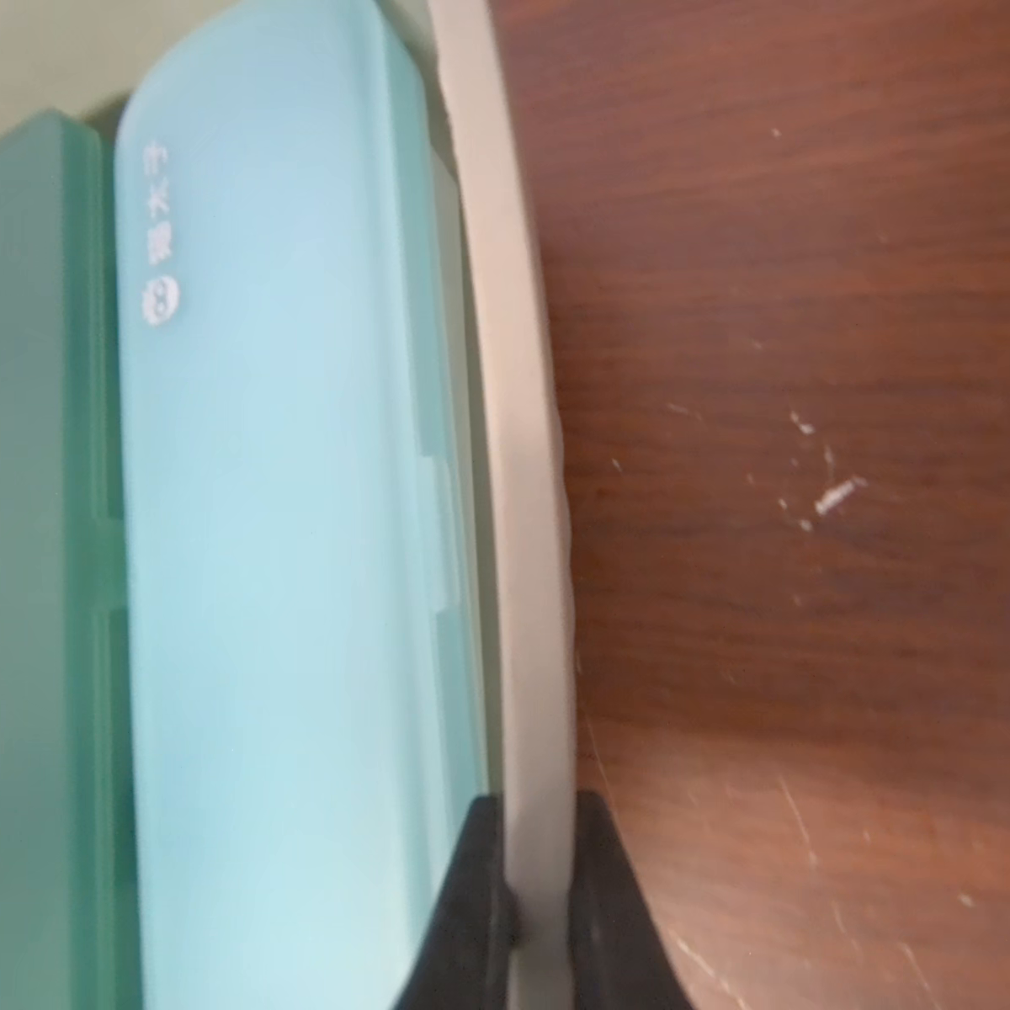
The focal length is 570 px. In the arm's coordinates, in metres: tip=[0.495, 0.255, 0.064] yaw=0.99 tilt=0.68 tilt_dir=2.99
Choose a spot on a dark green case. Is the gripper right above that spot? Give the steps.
Dark green case: pixel (11, 864)
Spot straight below the gripper: (557, 770)
Gap right in the image ~ -0.102 m
Gap up in the image ~ -0.014 m
Image right, in the arm's axes = (cos(yaw), sin(yaw)) = (cos(0.99), sin(0.99)) = (0.549, 0.836)
Image up, in the arm's axes = (-sin(yaw), cos(yaw)) = (-0.836, 0.549)
Move = gap right * image right + gap up * image up = -0.102 * (0.549, 0.836) + (-0.014) * (-0.836, 0.549) = (-0.044, -0.093) m
Goal = tip + move = (0.495, 0.255) + (-0.044, -0.093) = (0.451, 0.162) m
Distance to move = sqrt((-0.044)**2 + (-0.093)**2) = 0.103 m
Lined up (within 0.02 m)? 0.103 >= 0.02, so no
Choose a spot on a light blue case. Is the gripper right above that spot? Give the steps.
Light blue case: pixel (309, 748)
Spot straight below the gripper: (557, 770)
Gap right in the image ~ -0.032 m
Gap up in the image ~ 0.012 m
Image right, in the arm's axes = (cos(yaw), sin(yaw)) = (cos(0.99), sin(0.99)) = (0.549, 0.836)
Image up, in the arm's axes = (-sin(yaw), cos(yaw)) = (-0.836, 0.549)
Move = gap right * image right + gap up * image up = -0.032 * (0.549, 0.836) + 0.012 * (-0.836, 0.549) = (-0.028, -0.020) m
Goal = tip + move = (0.495, 0.255) + (-0.028, -0.020) = (0.467, 0.235) m
Distance to move = sqrt((-0.028)**2 + (-0.020)**2) = 0.034 m
Lined up (within 0.02 m)? 0.034 >= 0.02, so no
